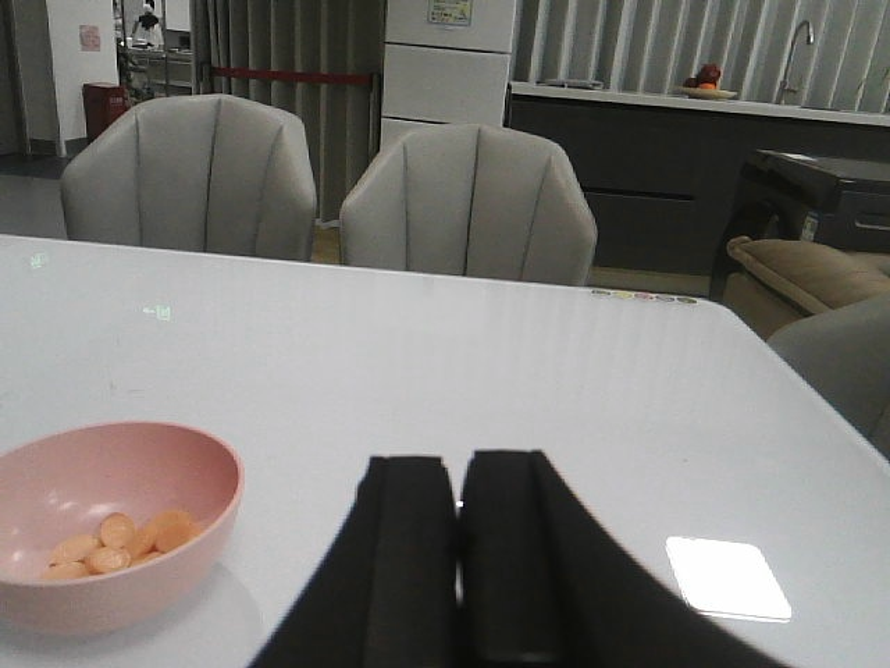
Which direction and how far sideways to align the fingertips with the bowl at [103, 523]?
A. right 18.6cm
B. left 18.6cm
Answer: B. left 18.6cm
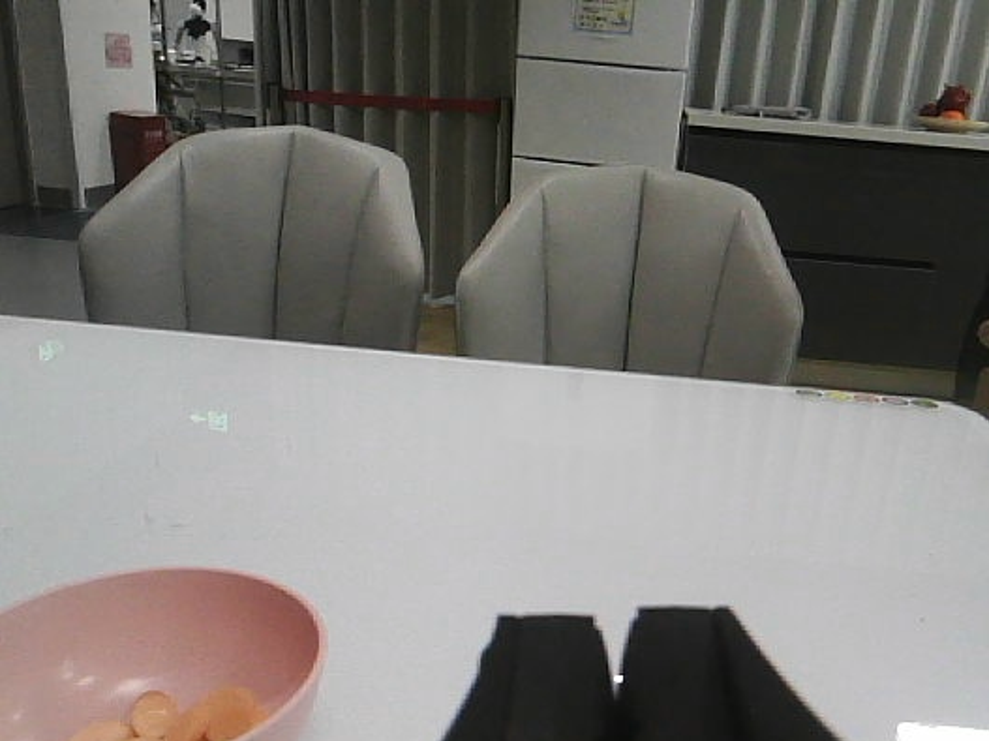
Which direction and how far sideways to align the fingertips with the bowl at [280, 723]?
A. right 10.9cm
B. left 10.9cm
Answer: B. left 10.9cm
